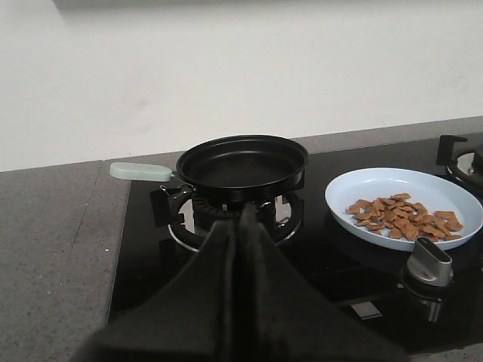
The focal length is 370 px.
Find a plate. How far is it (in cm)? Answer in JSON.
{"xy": [370, 184], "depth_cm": 54.3}
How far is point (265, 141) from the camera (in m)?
0.528
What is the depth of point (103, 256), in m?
0.445
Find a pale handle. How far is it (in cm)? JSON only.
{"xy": [121, 170], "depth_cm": 37.5}
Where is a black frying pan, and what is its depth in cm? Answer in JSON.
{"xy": [238, 169], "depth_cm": 50.3}
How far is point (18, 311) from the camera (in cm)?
37.1
